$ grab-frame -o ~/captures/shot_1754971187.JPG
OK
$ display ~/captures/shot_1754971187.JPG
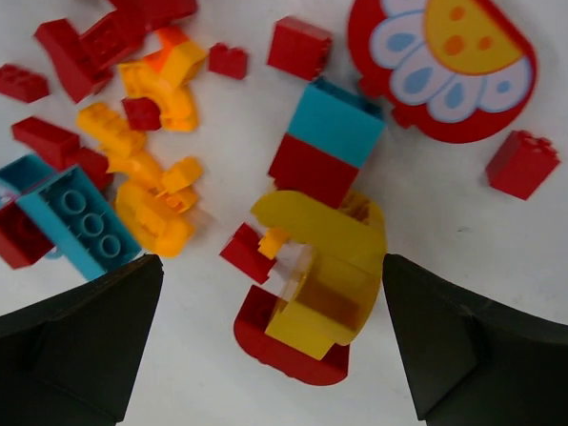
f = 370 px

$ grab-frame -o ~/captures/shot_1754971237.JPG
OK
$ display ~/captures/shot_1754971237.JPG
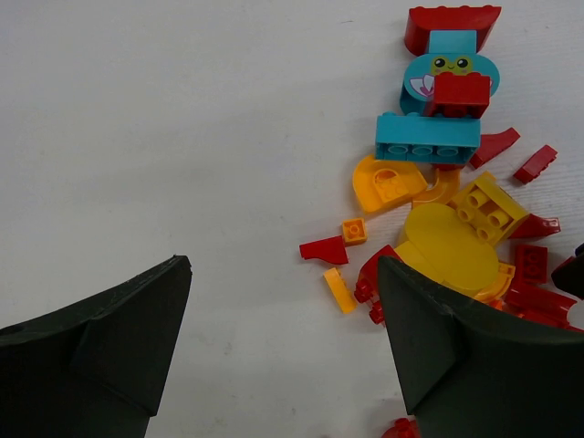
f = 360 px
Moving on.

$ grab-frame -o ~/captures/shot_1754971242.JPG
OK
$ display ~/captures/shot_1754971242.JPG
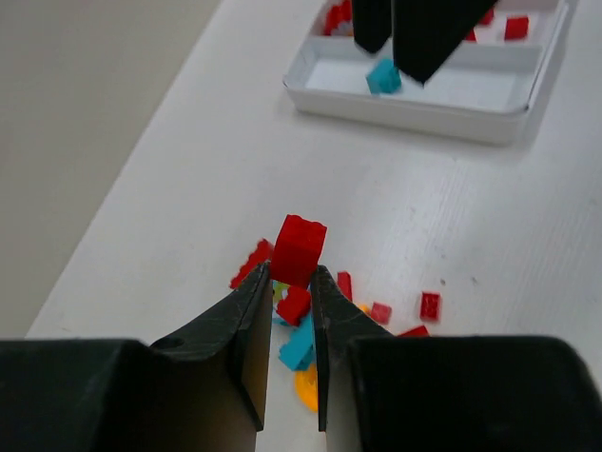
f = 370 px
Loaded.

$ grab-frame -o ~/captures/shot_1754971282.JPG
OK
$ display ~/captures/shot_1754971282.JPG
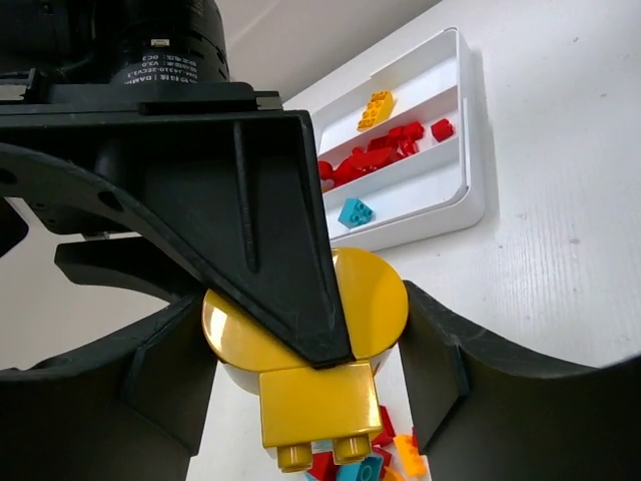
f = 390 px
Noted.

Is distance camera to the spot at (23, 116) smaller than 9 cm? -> No.
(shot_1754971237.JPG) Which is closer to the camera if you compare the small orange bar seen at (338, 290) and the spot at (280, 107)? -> The small orange bar seen at (338, 290).
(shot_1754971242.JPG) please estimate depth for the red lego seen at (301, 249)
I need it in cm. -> 12.8 cm.
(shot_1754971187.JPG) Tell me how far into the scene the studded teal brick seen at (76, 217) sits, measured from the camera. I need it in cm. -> 20.5 cm.
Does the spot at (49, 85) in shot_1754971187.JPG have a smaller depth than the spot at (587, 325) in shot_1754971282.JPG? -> Yes.
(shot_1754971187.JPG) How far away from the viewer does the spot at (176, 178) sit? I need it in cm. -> 19.5 cm.
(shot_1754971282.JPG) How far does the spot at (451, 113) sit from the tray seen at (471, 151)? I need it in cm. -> 10.3 cm.
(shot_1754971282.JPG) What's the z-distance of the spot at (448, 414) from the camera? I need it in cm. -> 7.0 cm.
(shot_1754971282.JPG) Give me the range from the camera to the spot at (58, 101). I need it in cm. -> 12.1 cm.
